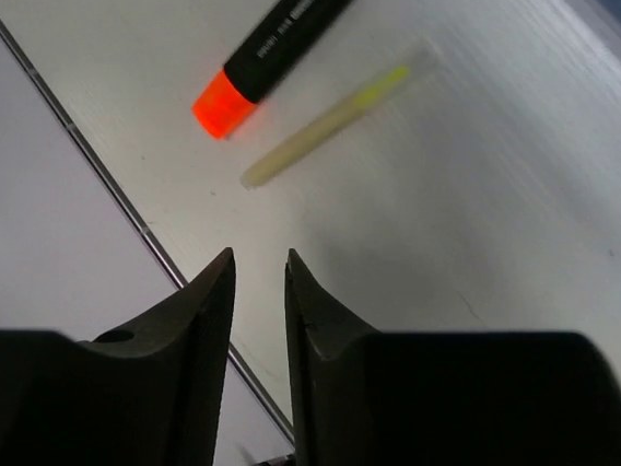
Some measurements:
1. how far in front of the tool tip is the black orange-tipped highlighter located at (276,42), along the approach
Roughly 106 millimetres.
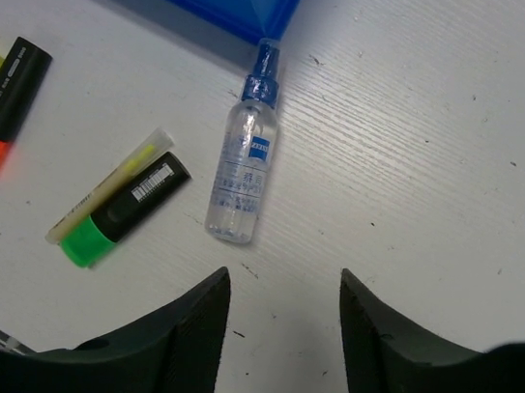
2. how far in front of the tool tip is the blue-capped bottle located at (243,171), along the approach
Roughly 99 millimetres.
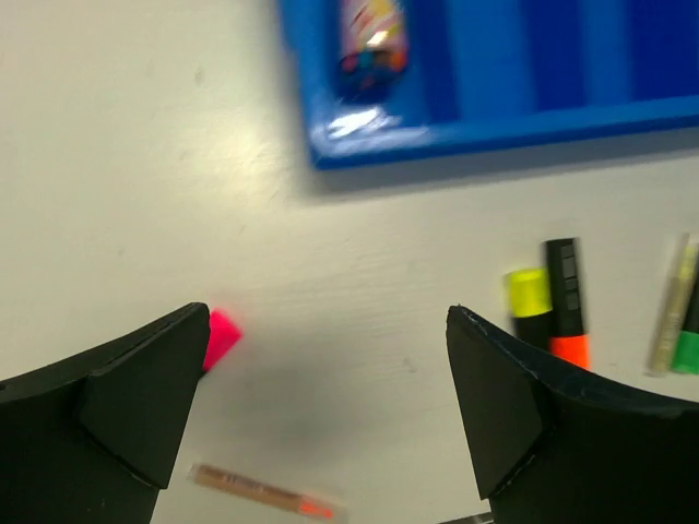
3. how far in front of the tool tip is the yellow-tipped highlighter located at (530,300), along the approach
Roughly 96 millimetres.
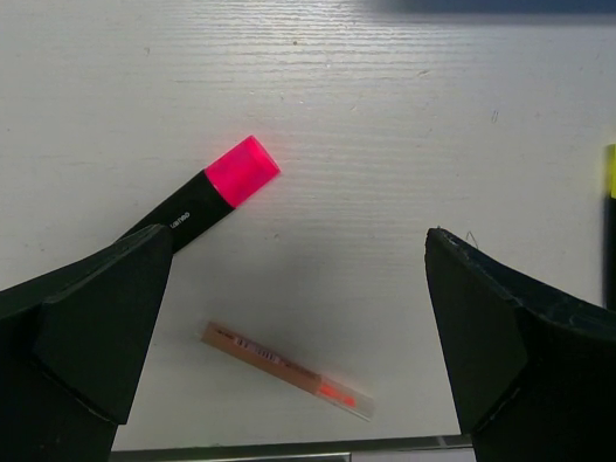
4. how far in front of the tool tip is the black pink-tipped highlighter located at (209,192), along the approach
Roughly 68 millimetres.
